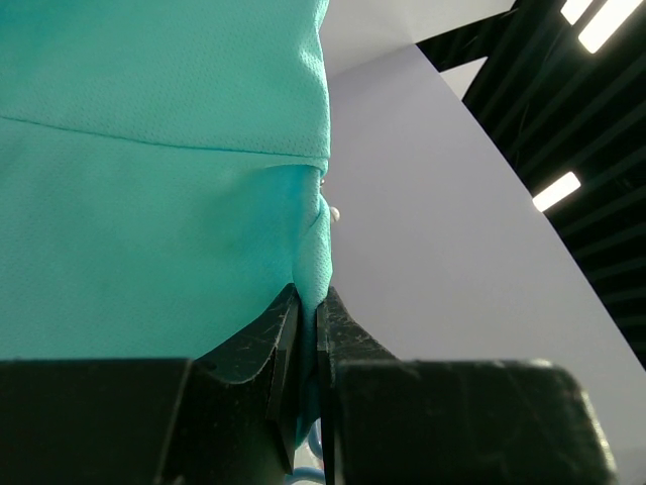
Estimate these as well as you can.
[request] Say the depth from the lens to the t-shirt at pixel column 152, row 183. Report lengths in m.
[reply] 0.153 m
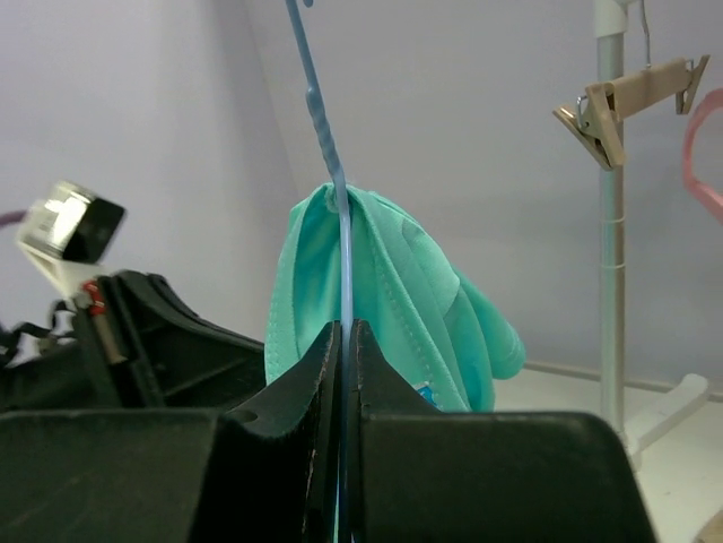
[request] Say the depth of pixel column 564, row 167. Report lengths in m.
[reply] 0.630 m
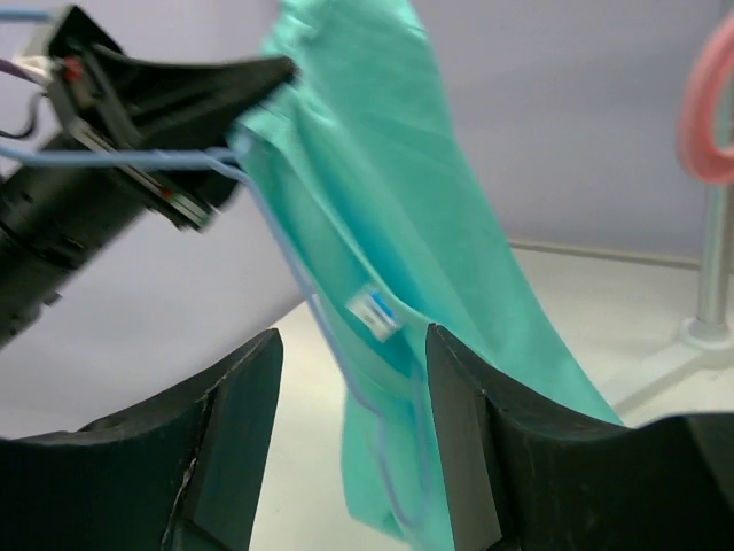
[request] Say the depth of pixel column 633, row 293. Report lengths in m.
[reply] 0.604 m
